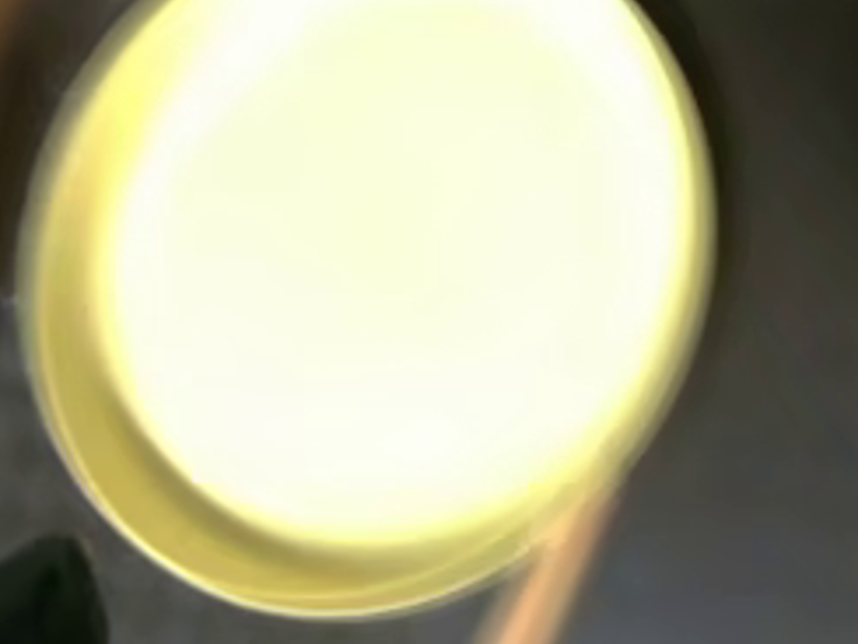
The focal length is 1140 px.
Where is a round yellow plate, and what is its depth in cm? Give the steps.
Location: (369, 236)
Edges: (79, 477), (645, 24)
Apparent size = sqrt((645 - 79)^2 + (477 - 24)^2) = 725 px
Physical size ≈ 18.5 cm
Depth = focal length * physical size / apparent size = 1140 * 18.5 / 725 = 29.1 cm
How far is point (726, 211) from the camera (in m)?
0.279
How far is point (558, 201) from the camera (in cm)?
28.6
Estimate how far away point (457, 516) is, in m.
0.274
